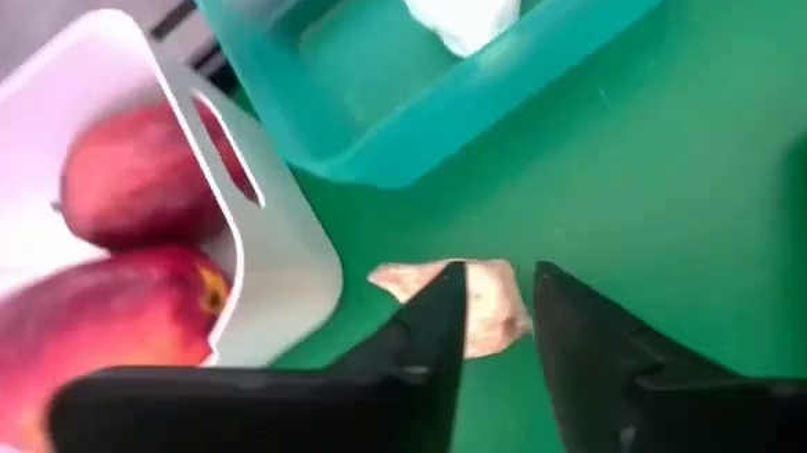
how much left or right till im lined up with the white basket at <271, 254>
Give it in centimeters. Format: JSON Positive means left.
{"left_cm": 7.2}
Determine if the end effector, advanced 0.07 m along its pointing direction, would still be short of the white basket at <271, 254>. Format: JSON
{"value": false}
